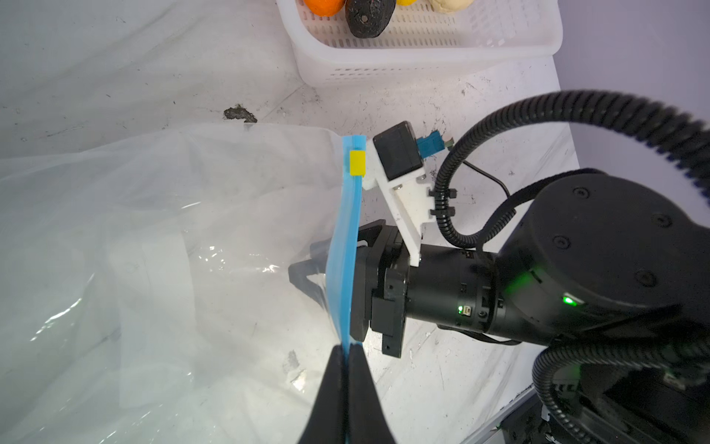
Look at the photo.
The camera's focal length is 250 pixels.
So how far away from us is point (173, 336) in this picture in metres? Format: JSON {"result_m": 0.226}
So how far away from us is point (93, 302) in this picture in metres? Format: JSON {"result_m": 0.208}
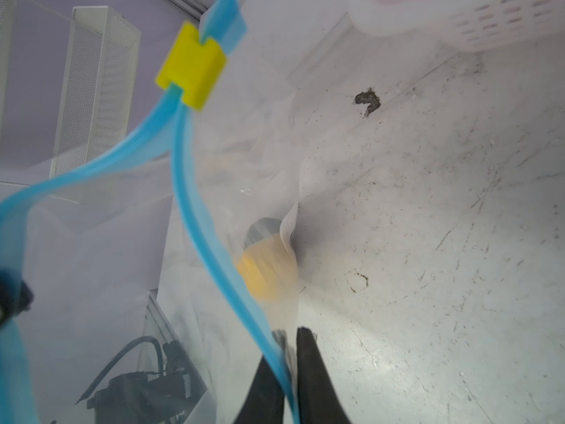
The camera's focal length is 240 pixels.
So how far away from us is point (523, 68) in this picture in metres? Format: JSON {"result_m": 0.155}
So how far away from us is point (469, 257) in this picture in metres? Format: JSON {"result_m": 0.170}
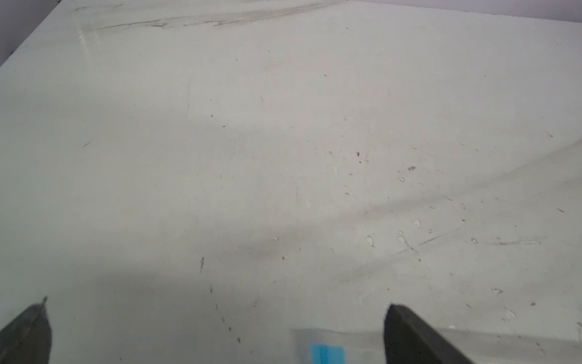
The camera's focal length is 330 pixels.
So how far away from us is point (379, 263) in this picture in metres? Format: JSON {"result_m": 0.205}
So how far away from us is point (335, 352) in this picture in metres? Format: JSON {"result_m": 0.174}
